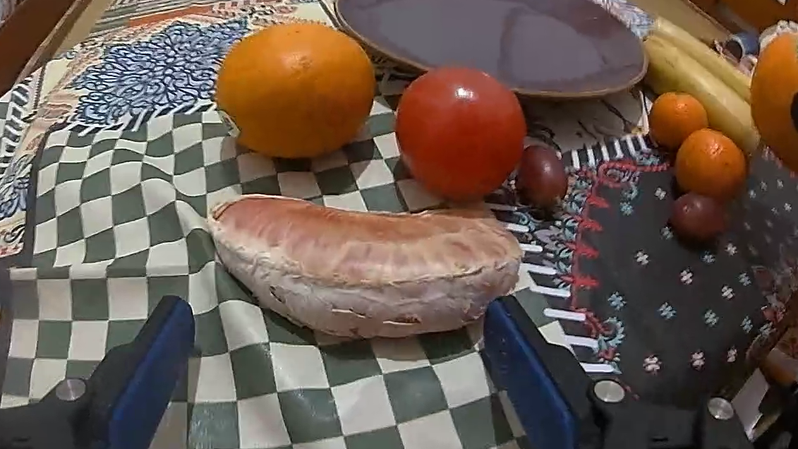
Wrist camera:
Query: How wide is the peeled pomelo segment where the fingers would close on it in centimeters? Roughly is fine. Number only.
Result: 4
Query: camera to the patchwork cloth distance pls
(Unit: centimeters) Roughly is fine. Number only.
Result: 10
